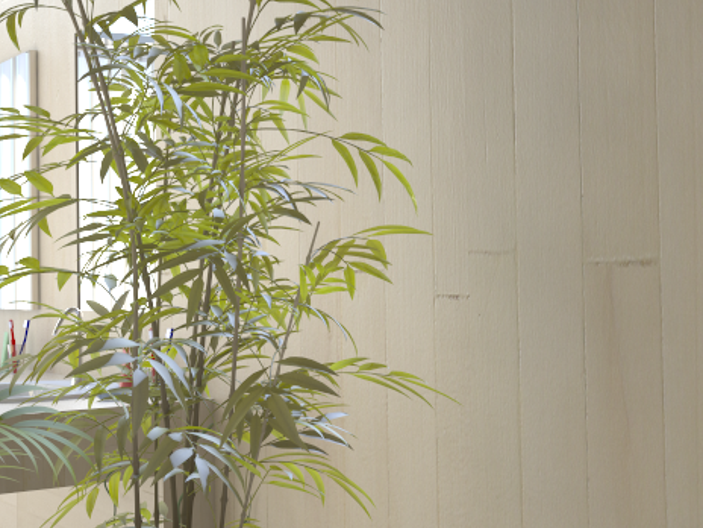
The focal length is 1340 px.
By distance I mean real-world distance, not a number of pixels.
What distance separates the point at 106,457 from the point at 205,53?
2.53ft

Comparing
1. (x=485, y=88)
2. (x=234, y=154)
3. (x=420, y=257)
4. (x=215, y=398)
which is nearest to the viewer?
(x=234, y=154)

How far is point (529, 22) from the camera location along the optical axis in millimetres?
2269

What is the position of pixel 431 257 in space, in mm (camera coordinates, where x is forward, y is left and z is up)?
(2548, -152, 13)

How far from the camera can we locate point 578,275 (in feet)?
7.10

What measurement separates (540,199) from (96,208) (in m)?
2.20

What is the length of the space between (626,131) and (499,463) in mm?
660

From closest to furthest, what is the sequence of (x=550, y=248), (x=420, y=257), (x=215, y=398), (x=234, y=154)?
(x=234, y=154) → (x=550, y=248) → (x=420, y=257) → (x=215, y=398)

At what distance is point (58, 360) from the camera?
2.05 m

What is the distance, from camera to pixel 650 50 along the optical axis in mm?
2003

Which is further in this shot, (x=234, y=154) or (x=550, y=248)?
(x=550, y=248)

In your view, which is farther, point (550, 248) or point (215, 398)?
point (215, 398)

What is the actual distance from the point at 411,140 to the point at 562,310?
22.2 inches

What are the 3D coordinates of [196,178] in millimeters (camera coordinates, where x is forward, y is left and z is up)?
(2451, 275, 154)

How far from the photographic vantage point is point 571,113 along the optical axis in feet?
7.12

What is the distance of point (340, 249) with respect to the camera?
2.38 metres

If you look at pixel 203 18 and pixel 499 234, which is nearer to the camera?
pixel 499 234

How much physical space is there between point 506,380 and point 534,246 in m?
0.25

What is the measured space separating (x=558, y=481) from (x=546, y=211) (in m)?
0.45

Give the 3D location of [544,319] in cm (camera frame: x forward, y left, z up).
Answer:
(224, -33, -9)

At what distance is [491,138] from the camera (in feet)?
7.77

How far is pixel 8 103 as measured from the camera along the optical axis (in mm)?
4853

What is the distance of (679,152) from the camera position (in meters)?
1.95
